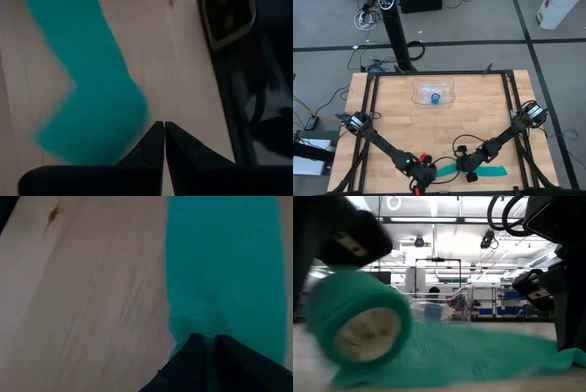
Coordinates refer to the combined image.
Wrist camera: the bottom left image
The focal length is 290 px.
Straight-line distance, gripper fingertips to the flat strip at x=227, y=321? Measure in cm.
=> The distance from the fingertips to the flat strip at x=227, y=321 is 1.4 cm.
